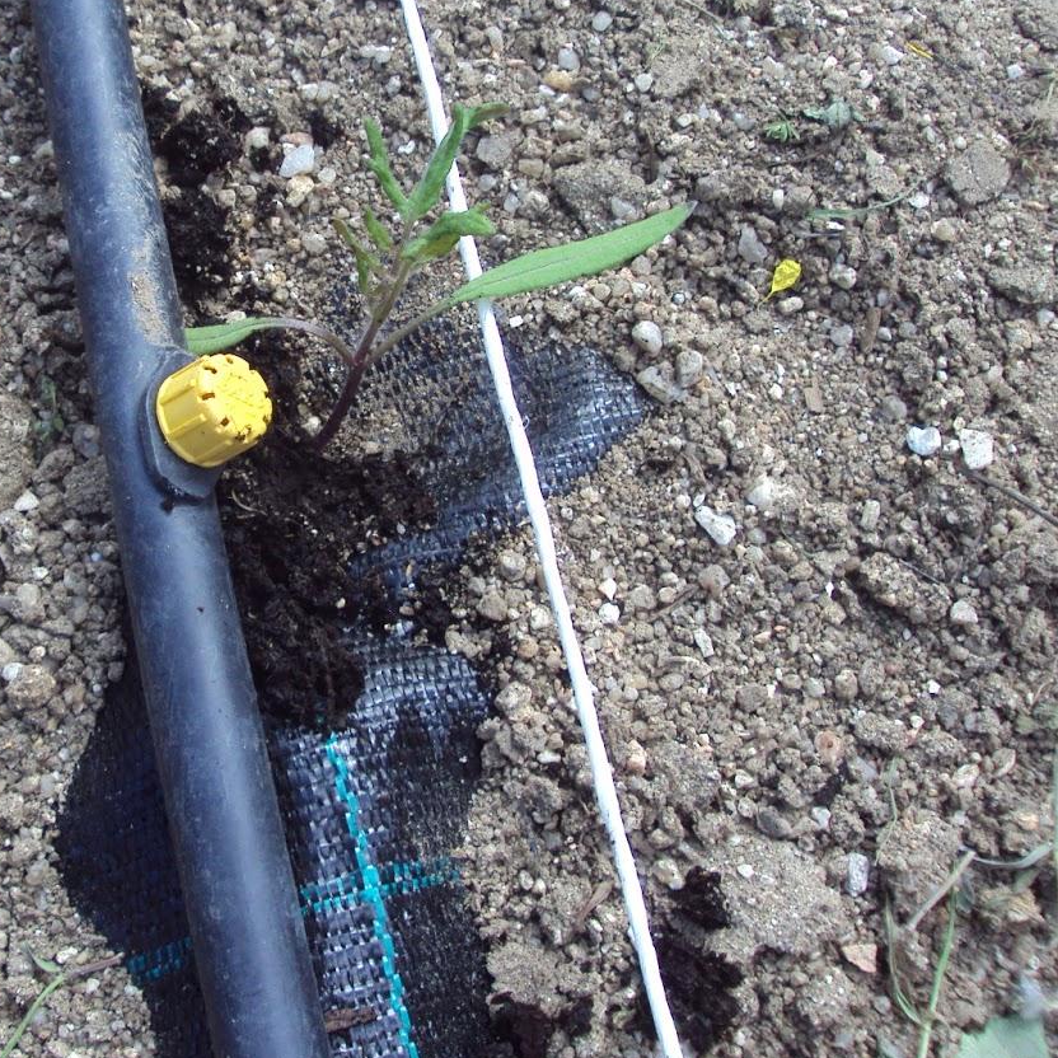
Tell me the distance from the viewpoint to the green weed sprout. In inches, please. 10.4
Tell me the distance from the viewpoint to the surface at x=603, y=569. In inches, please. 11.6
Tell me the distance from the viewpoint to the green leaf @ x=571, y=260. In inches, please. 10.8
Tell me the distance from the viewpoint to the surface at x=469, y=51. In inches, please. 13.0
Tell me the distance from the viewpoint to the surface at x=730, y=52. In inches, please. 12.8
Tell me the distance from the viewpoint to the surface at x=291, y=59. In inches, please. 13.0
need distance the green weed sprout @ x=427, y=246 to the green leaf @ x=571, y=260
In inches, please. 1.1
